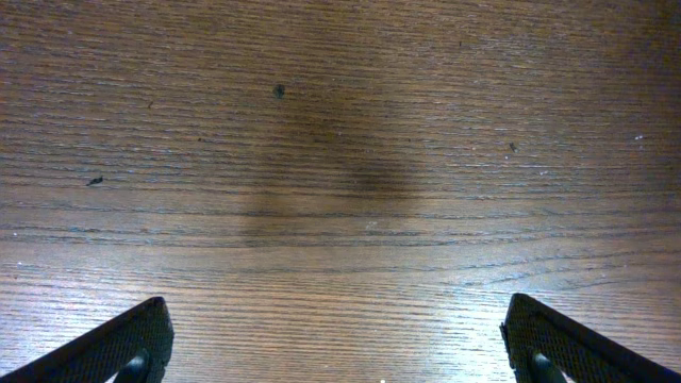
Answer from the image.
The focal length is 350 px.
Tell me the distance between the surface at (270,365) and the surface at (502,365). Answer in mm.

The distance is about 93 mm.

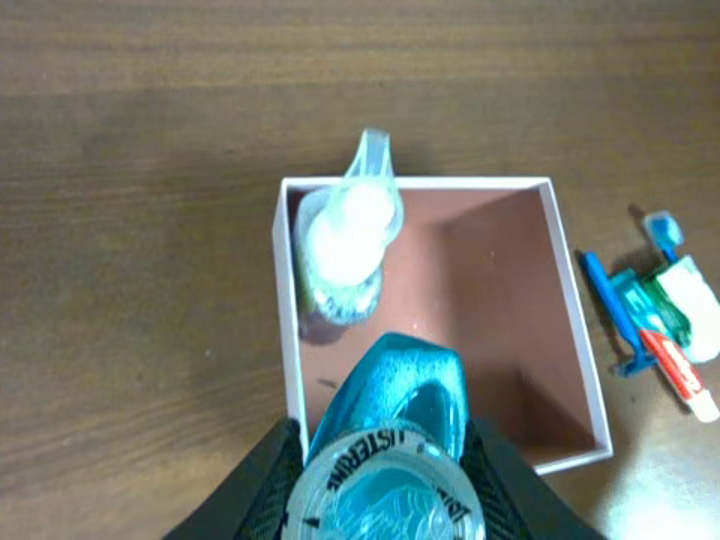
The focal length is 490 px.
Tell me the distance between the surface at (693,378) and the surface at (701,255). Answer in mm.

The distance is about 142 mm.

